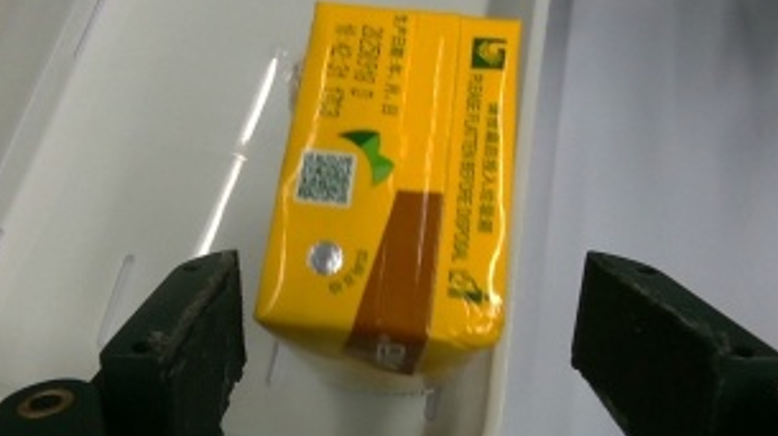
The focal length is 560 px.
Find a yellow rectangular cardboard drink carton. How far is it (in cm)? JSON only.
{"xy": [383, 276], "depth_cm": 9.0}
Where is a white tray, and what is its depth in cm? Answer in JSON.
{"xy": [52, 192], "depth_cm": 22.0}
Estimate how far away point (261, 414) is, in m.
0.19
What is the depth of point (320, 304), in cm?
8.9
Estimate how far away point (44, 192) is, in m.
0.22
